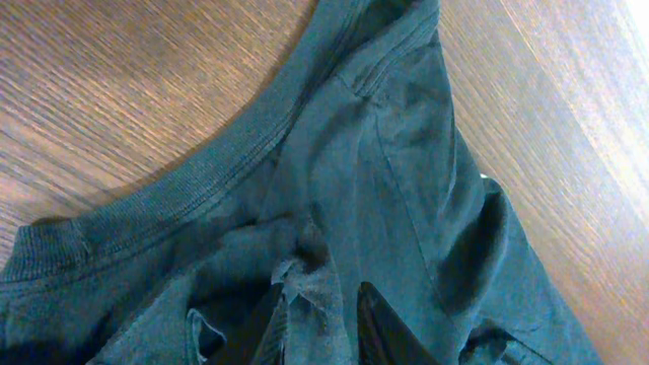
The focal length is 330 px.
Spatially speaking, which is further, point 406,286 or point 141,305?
point 406,286

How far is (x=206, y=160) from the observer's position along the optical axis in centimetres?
15.7

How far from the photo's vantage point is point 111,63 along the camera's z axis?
0.14m

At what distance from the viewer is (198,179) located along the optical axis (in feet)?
0.51

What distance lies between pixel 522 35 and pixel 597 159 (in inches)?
6.43

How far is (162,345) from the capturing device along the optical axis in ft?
0.48

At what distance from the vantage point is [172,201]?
15.0 centimetres

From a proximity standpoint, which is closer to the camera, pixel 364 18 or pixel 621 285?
pixel 364 18

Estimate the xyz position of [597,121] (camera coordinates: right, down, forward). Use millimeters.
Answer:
(270, -62, 323)

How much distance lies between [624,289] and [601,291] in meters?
0.05

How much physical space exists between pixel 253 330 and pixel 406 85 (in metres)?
0.18

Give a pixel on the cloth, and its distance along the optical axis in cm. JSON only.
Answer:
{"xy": [309, 294], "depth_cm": 17.9}

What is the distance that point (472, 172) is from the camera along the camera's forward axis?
0.741 feet

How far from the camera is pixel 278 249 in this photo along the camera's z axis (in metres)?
0.17

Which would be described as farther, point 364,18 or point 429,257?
point 429,257

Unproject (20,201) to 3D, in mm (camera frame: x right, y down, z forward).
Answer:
(-120, 7, 128)

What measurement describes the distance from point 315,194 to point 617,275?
1.278ft

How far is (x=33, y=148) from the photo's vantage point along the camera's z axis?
12.9 cm
